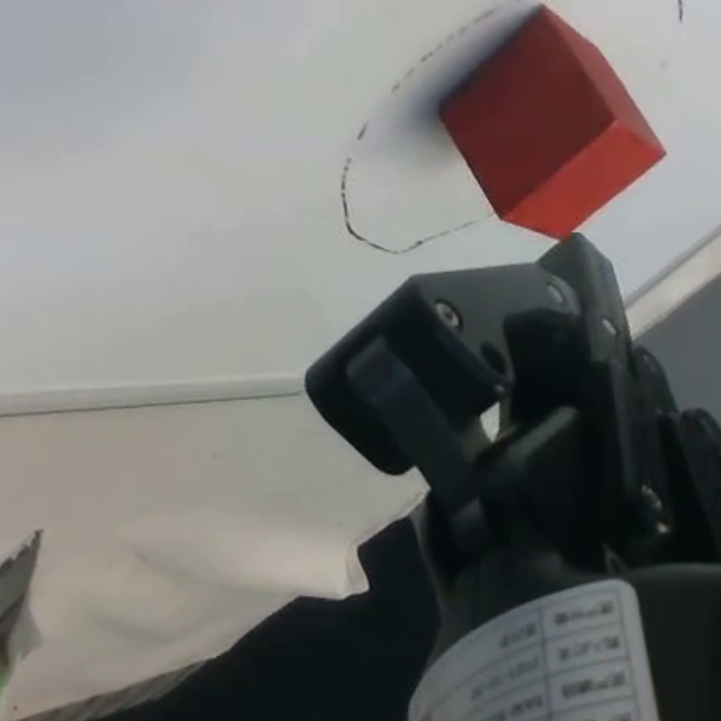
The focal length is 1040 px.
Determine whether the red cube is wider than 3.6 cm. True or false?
true
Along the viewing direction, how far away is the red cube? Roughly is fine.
34 cm
